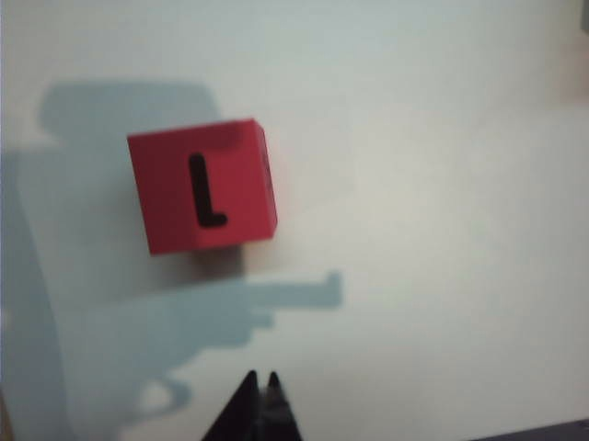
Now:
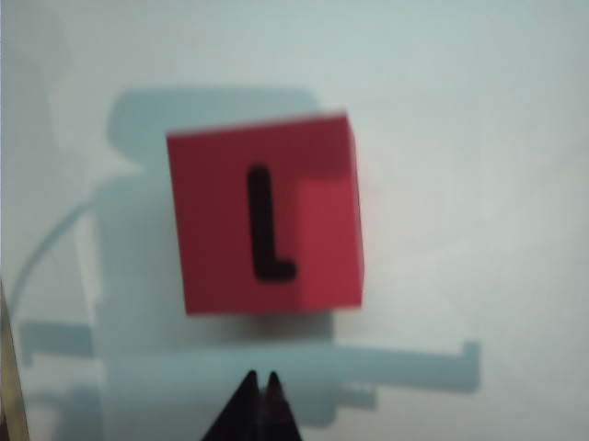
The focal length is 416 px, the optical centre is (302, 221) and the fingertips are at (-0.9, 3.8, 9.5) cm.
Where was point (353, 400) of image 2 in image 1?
[260, 321]
